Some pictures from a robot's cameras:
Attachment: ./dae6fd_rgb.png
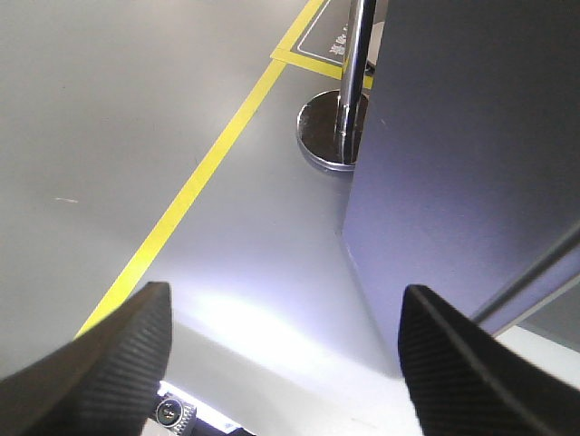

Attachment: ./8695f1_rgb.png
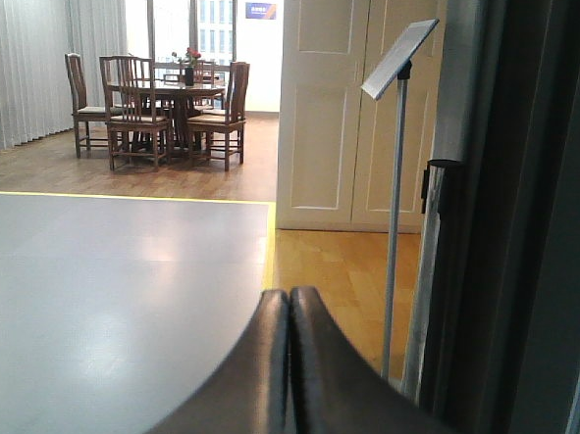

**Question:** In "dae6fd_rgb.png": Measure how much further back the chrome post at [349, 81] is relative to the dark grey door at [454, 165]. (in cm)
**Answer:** 75.8 cm

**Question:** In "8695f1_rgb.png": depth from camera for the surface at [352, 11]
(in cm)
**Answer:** 257.8 cm

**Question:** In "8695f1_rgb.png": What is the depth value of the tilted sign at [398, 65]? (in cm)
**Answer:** 104.4 cm

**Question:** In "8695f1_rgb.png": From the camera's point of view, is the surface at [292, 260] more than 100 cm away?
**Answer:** yes

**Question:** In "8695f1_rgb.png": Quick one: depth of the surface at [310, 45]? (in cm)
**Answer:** 264.3 cm

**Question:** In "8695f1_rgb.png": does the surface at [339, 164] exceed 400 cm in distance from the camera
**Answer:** no

